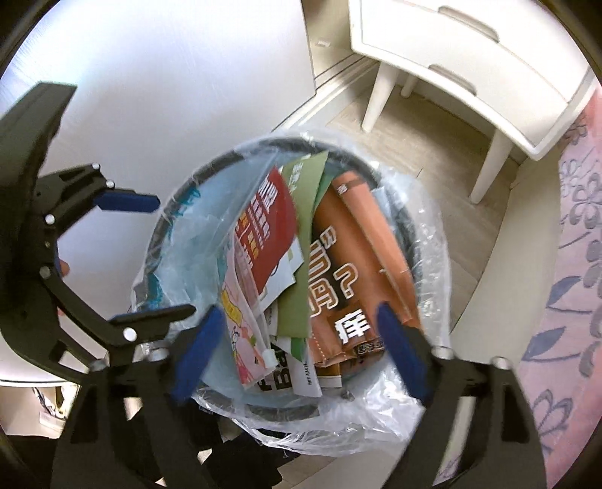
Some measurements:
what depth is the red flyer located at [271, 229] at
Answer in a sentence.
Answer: From the viewpoint of this photo, the red flyer located at [271, 229] is 170 mm away.
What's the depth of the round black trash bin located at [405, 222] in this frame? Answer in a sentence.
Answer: Along the camera's viewing axis, the round black trash bin located at [405, 222] is 156 mm out.
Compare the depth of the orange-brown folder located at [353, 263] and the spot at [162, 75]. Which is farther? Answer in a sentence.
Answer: Between the orange-brown folder located at [353, 263] and the spot at [162, 75], the greater distance from the camera belongs to the spot at [162, 75].
